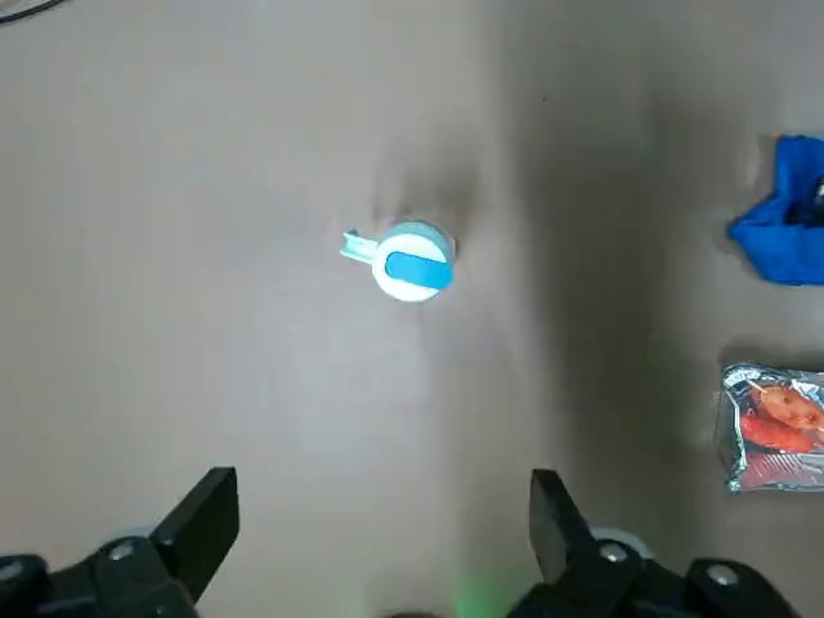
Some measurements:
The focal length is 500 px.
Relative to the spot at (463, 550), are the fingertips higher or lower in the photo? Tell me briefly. The fingertips are higher in the photo.
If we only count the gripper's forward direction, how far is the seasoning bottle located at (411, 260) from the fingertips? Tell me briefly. Still 24.5 cm.
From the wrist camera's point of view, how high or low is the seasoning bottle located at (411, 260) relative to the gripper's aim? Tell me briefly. 6.3 cm up in the wrist view.
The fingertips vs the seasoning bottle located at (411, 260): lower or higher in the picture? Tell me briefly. In the picture, the fingertips appear lower than the seasoning bottle located at (411, 260).
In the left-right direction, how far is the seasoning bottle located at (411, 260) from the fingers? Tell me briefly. 0.2 cm right, more or less.
